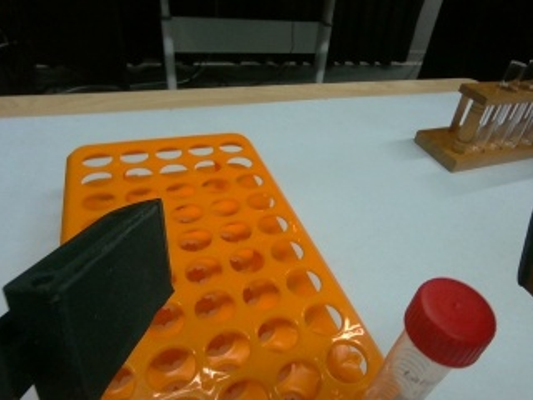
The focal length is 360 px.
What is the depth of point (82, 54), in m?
1.541
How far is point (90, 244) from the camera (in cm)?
6.6
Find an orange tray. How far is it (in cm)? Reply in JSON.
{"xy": [257, 335], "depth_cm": 15.7}
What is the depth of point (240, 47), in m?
1.736
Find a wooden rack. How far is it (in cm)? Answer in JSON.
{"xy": [445, 142], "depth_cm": 40.8}
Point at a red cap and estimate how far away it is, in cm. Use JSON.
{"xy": [450, 320], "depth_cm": 8.8}
